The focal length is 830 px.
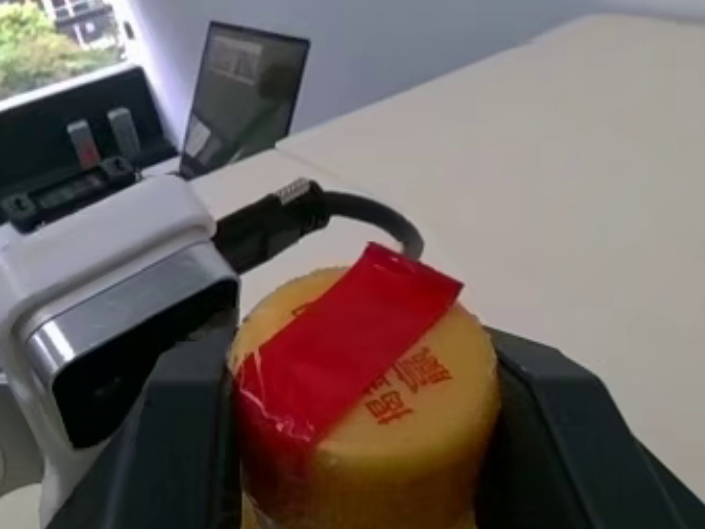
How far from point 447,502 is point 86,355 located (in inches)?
2.99

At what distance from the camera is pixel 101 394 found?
14.0 centimetres

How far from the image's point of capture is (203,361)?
0.268 feet

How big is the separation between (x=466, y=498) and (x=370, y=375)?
1.6 centimetres

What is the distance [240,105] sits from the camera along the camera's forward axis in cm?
112.5

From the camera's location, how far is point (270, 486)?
8.0 cm

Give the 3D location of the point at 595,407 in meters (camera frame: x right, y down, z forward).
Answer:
(0.022, 0.013, 0.077)

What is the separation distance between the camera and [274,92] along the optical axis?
3.380 ft

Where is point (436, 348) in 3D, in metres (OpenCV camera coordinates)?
(0.008, 0.009, 0.085)

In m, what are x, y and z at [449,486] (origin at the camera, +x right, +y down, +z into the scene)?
(0.009, 0.021, 0.080)

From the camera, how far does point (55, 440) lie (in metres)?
0.149

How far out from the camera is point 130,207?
0.519 ft

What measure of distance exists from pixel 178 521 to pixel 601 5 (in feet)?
3.148

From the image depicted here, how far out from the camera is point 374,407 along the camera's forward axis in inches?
3.11

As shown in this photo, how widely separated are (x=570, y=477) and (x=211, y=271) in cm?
9.3

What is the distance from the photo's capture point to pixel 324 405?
7.8 cm
